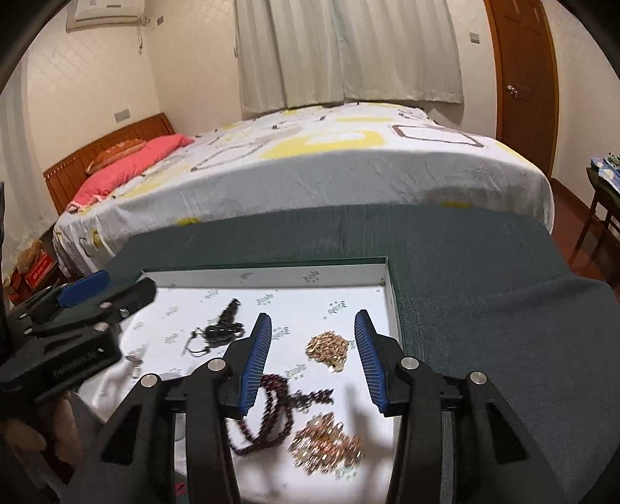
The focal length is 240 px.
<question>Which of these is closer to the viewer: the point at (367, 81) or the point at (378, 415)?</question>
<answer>point at (378, 415)</answer>
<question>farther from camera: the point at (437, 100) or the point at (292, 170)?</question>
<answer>point at (437, 100)</answer>
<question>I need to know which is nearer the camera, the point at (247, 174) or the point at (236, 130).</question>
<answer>point at (247, 174)</answer>
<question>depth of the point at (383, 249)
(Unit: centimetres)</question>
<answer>29.5</answer>
